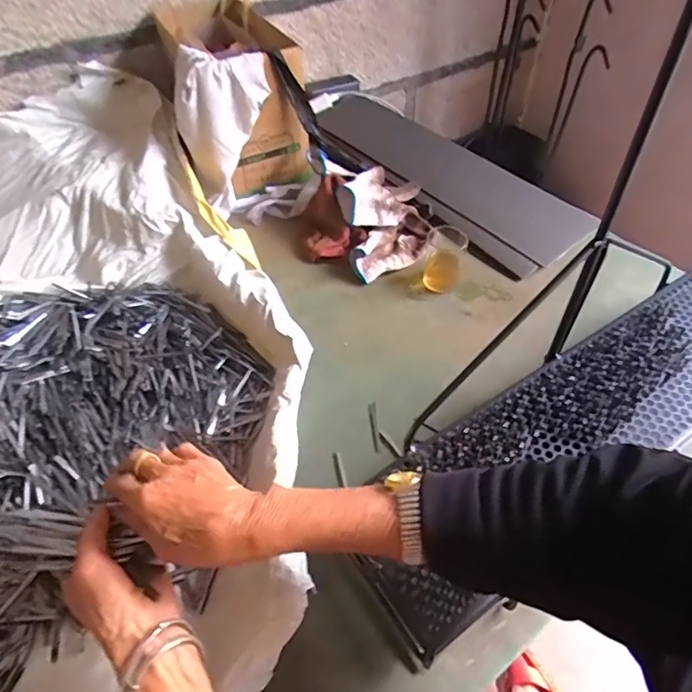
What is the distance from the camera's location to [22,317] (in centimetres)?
63.8

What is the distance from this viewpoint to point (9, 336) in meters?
0.60

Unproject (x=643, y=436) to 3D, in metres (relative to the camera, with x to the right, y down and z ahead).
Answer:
(0.296, 0.090, 0.496)

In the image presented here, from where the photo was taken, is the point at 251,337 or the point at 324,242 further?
the point at 324,242

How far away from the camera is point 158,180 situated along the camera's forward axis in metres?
0.79

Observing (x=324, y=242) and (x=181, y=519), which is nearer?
(x=181, y=519)

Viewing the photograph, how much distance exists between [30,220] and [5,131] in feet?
0.57

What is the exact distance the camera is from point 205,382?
629 millimetres

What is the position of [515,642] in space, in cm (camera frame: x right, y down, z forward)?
(15.2, 26.5, 44.6)

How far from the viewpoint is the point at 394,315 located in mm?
727

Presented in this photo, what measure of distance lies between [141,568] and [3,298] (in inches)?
18.40

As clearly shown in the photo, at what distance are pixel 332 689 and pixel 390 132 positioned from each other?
3.287 feet

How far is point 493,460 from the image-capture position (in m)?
0.48

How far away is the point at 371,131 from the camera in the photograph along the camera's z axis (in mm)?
1118

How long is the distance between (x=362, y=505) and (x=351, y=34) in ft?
4.11

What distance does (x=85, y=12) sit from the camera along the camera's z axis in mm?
844

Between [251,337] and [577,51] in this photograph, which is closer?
[251,337]

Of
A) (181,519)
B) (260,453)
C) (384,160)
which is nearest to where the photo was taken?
(181,519)

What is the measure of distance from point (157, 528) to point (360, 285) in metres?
0.50

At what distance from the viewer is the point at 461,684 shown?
0.43 m

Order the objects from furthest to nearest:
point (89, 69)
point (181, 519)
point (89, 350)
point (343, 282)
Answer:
point (89, 69) > point (343, 282) > point (89, 350) > point (181, 519)

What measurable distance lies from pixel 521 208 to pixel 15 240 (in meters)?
0.92

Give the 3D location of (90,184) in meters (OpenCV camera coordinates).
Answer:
(-0.398, -0.251, 0.775)
